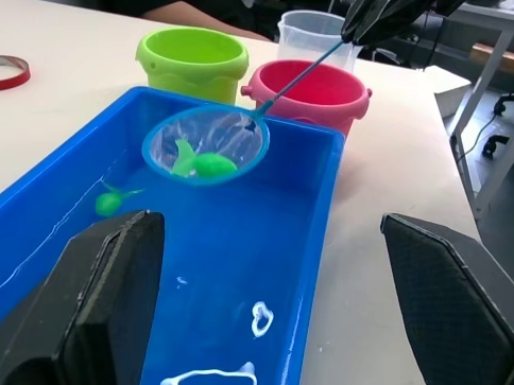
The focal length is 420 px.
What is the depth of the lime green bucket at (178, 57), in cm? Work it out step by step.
True size: about 11.5 cm
Edges: (138, 48), (245, 73)
Apparent size = sqrt((245 - 138)^2 + (73 - 48)^2) = 110 px
Distance = focal length * true size / apparent size = 420 * 11.5 / 110 = 43.9 cm
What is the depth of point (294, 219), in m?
0.363
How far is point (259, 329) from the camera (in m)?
0.272
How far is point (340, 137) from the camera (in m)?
0.349
